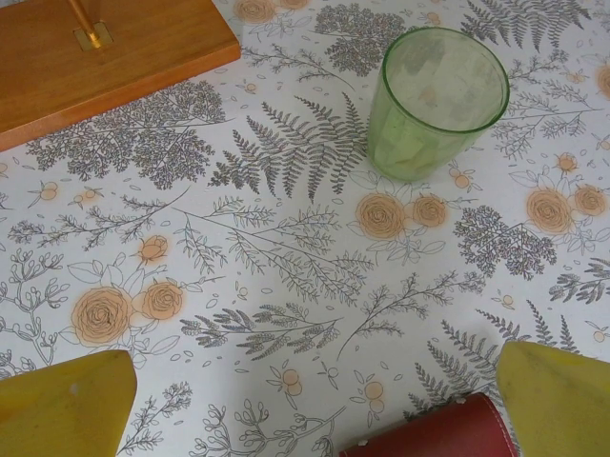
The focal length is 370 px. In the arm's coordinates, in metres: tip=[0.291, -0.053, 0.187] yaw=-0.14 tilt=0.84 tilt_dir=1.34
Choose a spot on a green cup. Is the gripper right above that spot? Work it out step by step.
Green cup: pixel (438, 100)
Going straight down, the gripper lands at: (289, 372)
Gap right in the image ≈ 0.108 m
Gap up in the image ≈ 0.189 m
Image right, in the arm's axes = (cos(yaw), sin(yaw)) = (cos(-0.14), sin(-0.14)) = (0.990, -0.140)
Image up, in the arm's axes = (-sin(yaw), cos(yaw)) = (0.140, 0.990)
Move = gap right × image right + gap up × image up = 0.108 × (0.990, -0.140) + 0.189 × (0.140, 0.990) = (0.133, 0.172) m
Target = tip + move = (0.291, -0.053) + (0.133, 0.172) = (0.424, 0.119) m
Length of the move = √(0.133² + 0.172²) = 0.217 m
Lined up (within 0.02 m)? 0.217 ≥ 0.02, so no
